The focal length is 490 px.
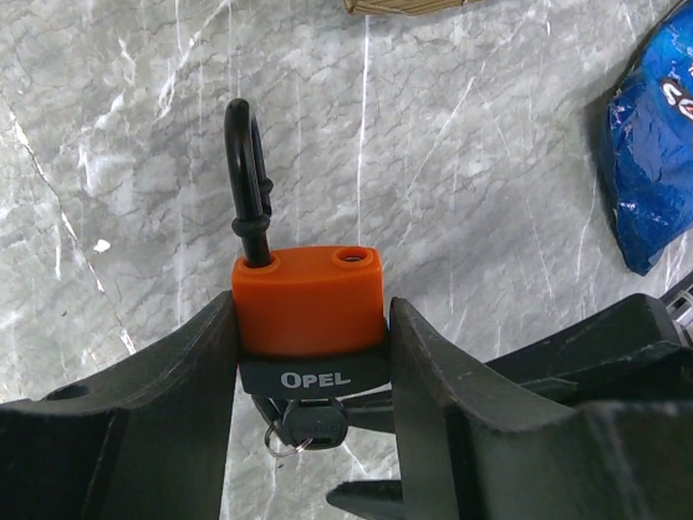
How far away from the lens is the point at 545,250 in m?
0.38

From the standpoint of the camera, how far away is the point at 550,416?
0.06m

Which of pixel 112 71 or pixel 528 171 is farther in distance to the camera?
pixel 528 171

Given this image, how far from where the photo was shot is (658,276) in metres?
0.48

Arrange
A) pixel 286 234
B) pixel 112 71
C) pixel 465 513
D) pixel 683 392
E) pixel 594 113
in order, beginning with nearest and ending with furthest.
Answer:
1. pixel 465 513
2. pixel 683 392
3. pixel 112 71
4. pixel 286 234
5. pixel 594 113

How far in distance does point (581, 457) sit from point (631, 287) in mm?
485

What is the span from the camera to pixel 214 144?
0.791ft

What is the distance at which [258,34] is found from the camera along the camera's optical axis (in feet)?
0.80

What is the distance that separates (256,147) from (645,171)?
1.144ft

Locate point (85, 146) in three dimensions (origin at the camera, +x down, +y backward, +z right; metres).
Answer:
(-0.051, -0.212, -0.116)

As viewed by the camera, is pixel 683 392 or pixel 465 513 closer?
pixel 465 513

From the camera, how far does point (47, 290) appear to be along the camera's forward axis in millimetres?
214

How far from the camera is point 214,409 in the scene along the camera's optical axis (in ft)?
0.35

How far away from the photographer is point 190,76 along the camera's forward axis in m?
0.23

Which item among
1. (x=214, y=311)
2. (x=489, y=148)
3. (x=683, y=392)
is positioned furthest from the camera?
(x=489, y=148)

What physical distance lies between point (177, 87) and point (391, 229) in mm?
147

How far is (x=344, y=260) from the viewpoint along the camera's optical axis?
0.453 feet

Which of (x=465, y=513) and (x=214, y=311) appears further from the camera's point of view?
(x=214, y=311)

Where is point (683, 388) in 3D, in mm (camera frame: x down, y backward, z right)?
(40, -154, 106)

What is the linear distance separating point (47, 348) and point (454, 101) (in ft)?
0.88

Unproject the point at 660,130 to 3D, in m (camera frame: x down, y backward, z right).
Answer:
(-0.099, -0.367, 0.238)

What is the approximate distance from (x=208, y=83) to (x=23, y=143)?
0.281 ft

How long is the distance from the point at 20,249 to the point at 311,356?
15.2 centimetres
